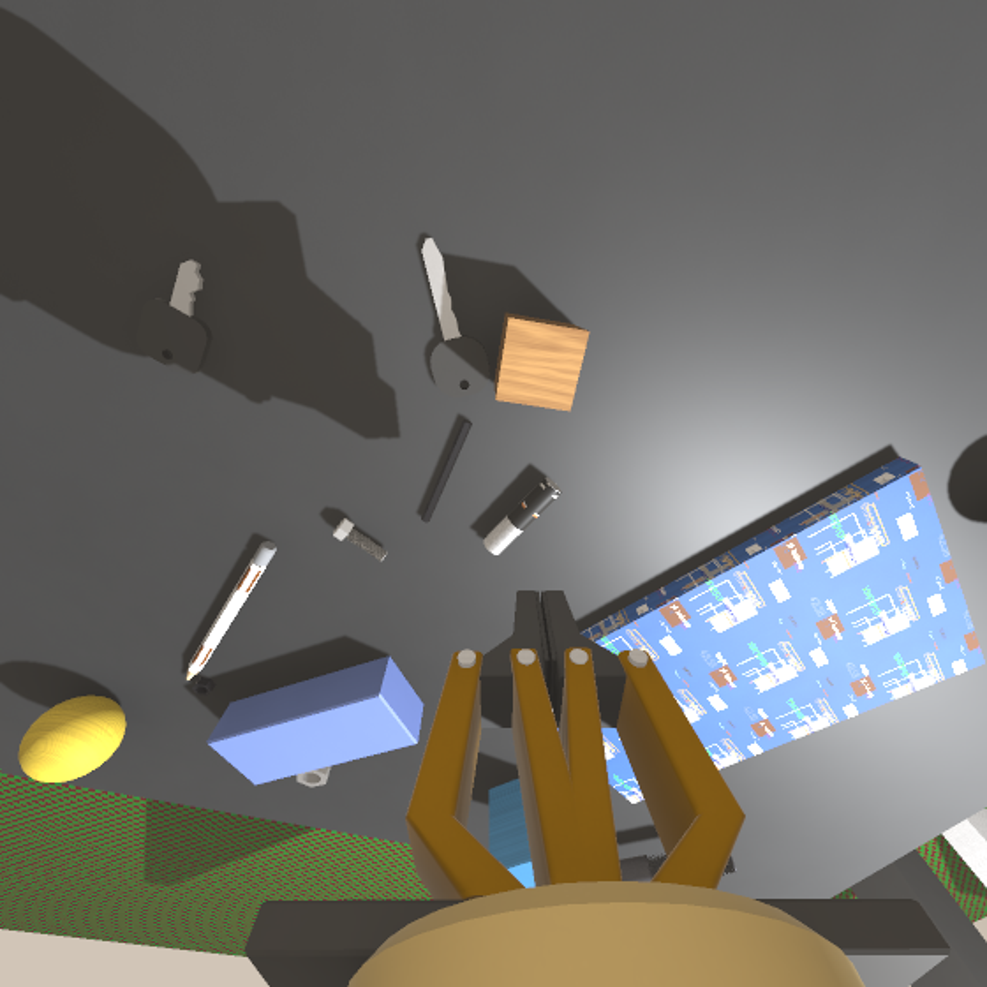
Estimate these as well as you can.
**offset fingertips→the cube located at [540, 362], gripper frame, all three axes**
0.1cm to the right, 7.4cm up and 4.2cm forward

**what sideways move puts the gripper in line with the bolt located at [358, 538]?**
7.9cm to the left

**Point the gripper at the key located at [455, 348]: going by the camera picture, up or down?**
Up

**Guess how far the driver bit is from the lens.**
18.1cm

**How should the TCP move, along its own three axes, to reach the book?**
15.1cm to the right, 6.4cm down and 6.2cm forward

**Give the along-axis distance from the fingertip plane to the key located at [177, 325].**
6.3cm

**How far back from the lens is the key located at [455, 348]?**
15.9cm

